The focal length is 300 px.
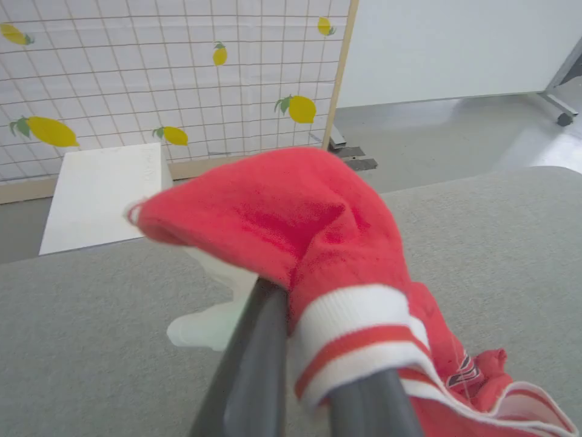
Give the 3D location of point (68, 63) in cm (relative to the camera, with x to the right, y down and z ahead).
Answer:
(-43.4, -30.3, 55.1)

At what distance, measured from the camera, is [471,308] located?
0.998 feet

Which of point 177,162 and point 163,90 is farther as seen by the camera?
point 177,162

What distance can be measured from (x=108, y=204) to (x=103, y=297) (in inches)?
15.99

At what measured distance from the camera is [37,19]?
481 millimetres

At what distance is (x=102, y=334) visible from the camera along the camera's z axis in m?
0.26

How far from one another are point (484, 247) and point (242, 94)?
60.5 centimetres

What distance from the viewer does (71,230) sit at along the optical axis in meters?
0.57

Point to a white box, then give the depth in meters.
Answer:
(100,194), 0.636 meters

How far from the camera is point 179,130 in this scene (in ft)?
2.42

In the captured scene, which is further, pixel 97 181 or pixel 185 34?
pixel 97 181

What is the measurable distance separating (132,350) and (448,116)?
4.516ft

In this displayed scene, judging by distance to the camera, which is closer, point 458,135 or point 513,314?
point 513,314

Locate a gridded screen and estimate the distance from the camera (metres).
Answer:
(89, 73), 0.575 metres

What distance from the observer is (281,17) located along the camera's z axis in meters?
0.60

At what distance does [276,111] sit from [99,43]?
406 mm

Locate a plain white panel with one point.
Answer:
(452,48)

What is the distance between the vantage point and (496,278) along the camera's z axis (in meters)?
0.33

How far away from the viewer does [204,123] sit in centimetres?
74.1

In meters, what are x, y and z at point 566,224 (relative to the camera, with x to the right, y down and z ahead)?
(0.392, 0.009, 0.401)
